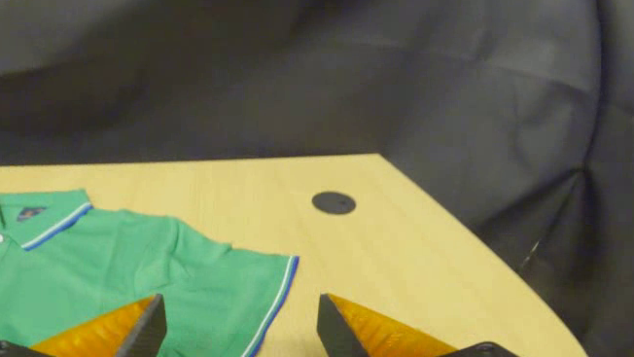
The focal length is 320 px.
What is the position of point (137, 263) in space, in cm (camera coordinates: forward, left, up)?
(23.7, 15.8, -9.1)

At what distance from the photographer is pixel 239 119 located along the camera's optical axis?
462mm

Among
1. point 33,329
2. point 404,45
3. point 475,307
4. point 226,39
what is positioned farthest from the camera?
point 404,45

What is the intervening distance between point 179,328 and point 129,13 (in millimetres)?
446

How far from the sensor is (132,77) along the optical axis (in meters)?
0.379

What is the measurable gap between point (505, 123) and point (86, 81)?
26.96 inches

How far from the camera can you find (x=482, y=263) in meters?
0.300

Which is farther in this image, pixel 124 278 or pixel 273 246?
pixel 273 246

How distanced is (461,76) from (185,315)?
517 millimetres

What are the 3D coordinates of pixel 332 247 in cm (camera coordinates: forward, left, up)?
(31.0, -1.7, -8.0)

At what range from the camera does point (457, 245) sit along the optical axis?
1.076 feet

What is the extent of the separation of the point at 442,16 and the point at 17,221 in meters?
0.675

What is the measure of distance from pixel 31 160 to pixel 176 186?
34.3 centimetres

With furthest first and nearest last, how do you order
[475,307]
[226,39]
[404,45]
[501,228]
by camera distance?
1. [501,228]
2. [404,45]
3. [226,39]
4. [475,307]

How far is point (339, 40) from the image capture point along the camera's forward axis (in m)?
0.417

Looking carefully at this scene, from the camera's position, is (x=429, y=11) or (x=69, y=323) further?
(x=429, y=11)

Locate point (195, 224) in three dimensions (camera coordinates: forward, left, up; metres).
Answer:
(0.317, 0.131, -0.059)

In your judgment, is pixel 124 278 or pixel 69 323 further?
pixel 124 278

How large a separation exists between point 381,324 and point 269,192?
0.985 ft

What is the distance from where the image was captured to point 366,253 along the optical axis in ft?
1.006

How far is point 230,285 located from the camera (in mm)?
244

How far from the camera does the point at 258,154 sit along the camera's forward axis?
0.504 m

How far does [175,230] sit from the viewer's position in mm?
294
